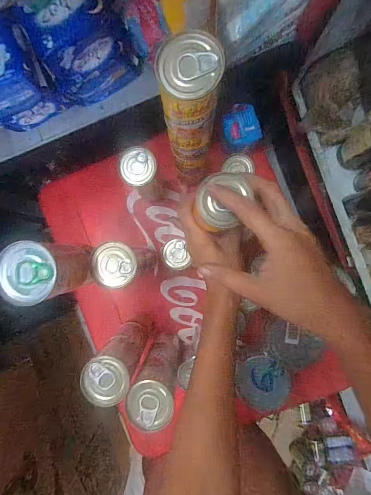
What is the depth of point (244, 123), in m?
0.48
